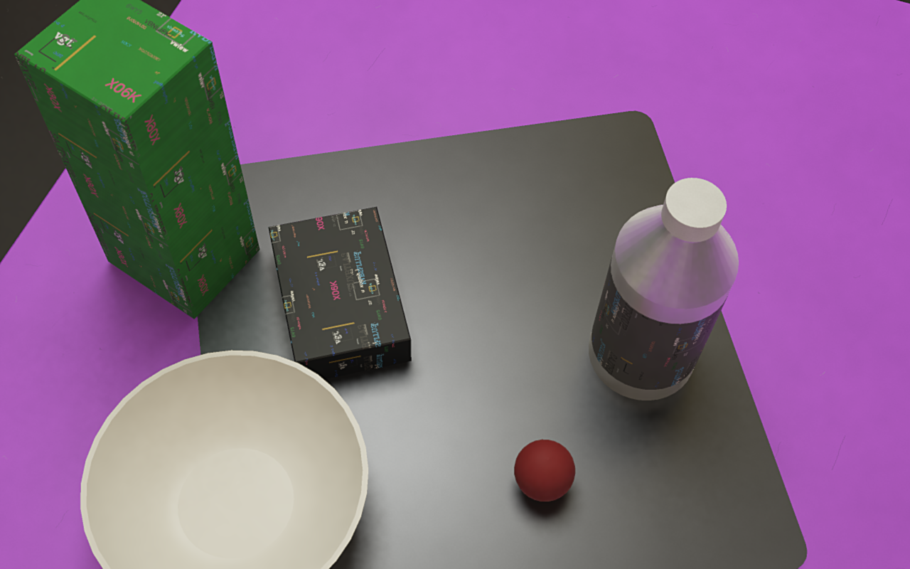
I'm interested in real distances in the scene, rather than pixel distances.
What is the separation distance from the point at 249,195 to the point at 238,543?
239 millimetres

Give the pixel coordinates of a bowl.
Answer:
[225, 469]

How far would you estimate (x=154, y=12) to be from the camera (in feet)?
1.85

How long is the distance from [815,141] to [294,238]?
37.0cm

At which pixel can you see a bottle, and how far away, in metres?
(663, 292), 0.575 metres

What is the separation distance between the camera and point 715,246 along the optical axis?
56.8 centimetres

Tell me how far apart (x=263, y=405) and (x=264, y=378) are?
17mm

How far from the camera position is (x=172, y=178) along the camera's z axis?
59.0 cm

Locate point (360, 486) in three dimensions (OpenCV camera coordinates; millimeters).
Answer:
(-50, 108, 597)

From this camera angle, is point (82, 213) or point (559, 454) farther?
point (82, 213)

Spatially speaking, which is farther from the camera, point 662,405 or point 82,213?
point 82,213

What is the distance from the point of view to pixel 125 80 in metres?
0.54

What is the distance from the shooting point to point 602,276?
2.355 ft

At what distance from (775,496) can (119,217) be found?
410mm

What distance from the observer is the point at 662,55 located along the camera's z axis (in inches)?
32.21

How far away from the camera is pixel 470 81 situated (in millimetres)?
800

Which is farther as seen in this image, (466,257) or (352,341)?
(466,257)

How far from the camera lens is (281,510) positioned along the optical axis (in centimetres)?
62.8

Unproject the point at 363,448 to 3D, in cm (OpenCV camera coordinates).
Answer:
(-5.0, 8.9, 60.7)
